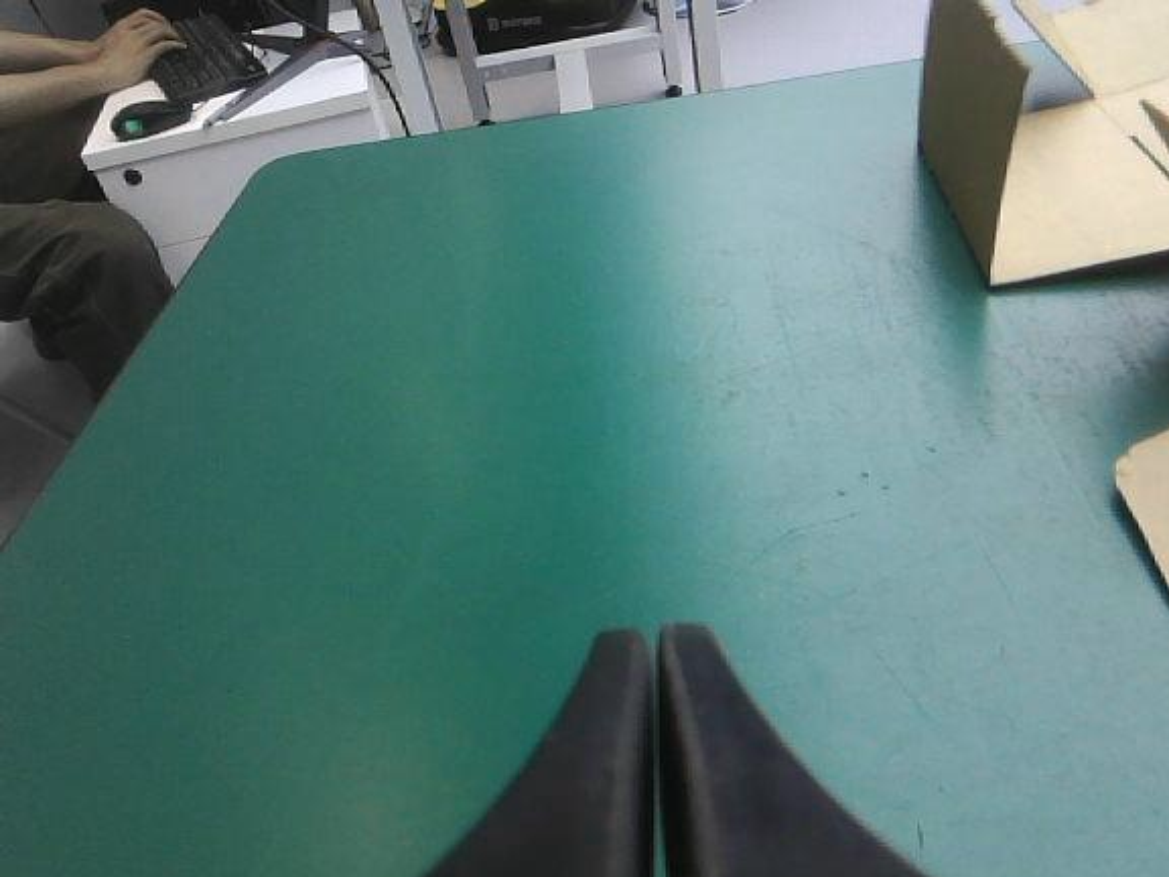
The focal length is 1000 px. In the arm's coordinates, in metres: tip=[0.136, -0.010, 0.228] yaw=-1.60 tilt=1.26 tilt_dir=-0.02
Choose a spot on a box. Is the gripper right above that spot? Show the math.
Box: at (1044, 173)
Going straight down, the gripper lands: below the picture
Error right in the picture ≈ 0.189 m
Error up in the picture ≈ 0.379 m
Picture right, in the arm's axes = (cos(yaw), sin(yaw)) = (cos(-1.60), sin(-1.60)) = (-0.029, -1.000)
Picture up, in the arm's axes = (-sin(yaw), cos(yaw)) = (1.000, -0.029)
Move = error right × picture right + error up × picture up = 0.189 × (-0.029, -1.000) + 0.379 × (1.000, -0.029) = (0.374, -0.200) m
New position = tip + move = (0.136, -0.010) + (0.374, -0.200) = (0.510, -0.210) m
Distance to move = √(0.374² + (-0.200)²) = 0.424 m
Lined up (within 0.02 m)? 0.424 ≥ 0.02, so no
